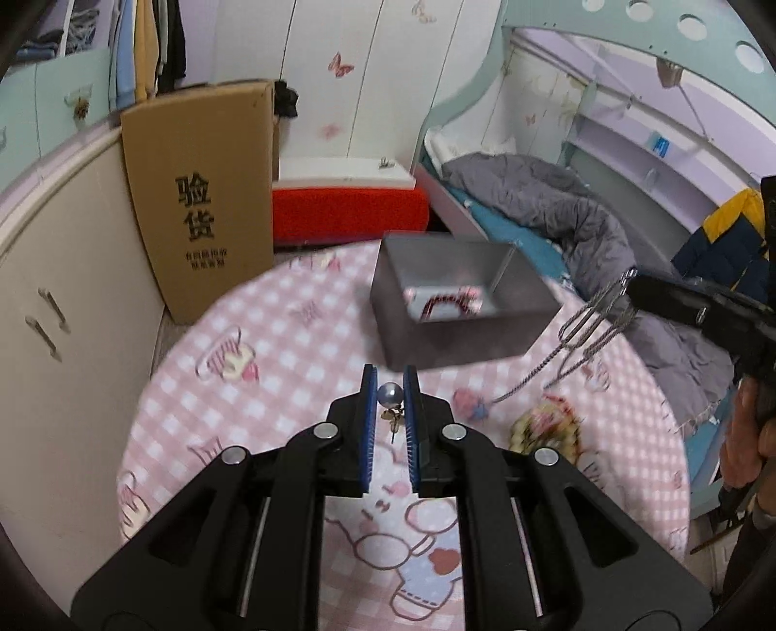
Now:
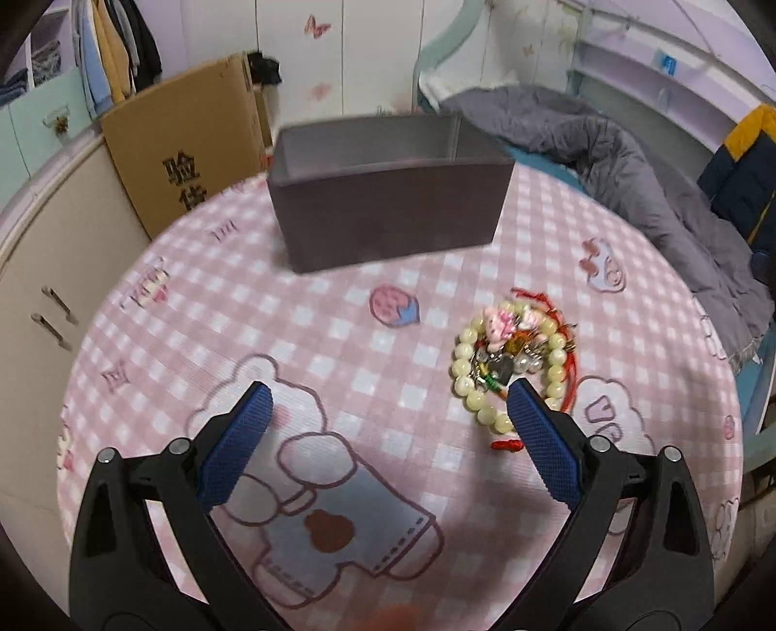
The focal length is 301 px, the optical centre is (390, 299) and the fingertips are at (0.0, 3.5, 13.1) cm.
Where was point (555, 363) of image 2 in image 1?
[568, 444]
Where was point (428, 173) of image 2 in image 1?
[508, 319]
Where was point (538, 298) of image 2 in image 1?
[559, 400]
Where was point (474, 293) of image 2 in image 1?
[518, 395]
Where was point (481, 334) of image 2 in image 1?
[527, 427]
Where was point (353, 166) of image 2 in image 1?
[437, 287]
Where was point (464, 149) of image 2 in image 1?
[511, 275]
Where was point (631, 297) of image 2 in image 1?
[613, 393]
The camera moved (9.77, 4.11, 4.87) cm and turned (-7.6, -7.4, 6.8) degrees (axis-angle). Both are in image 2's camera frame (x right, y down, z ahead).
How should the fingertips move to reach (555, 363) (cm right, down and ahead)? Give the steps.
Same point in image 1: (568, 444)
Lens distortion: too large to triangulate
Depth ≈ 14.0 cm
Right of the camera ≈ 8.7 cm
Down from the camera ≈ 3.4 cm
Offset = (right, down, depth) − fingertips = (8.7, 3.4, 14.0) − (0.0, 3.5, 13.1) = (8.7, -0.1, 0.9) cm
Between the fingers? no
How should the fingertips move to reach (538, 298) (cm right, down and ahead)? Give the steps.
Same point in image 1: (559, 400)
Lens distortion: too large to triangulate
Depth ≈ 16.2 cm
Right of the camera ≈ 8.7 cm
Down from the camera ≈ -0.1 cm
Offset = (right, down, depth) − fingertips = (8.7, -0.1, 16.2) − (0.0, 3.5, 13.1) = (8.7, -3.6, 3.1) cm
Between the fingers? no
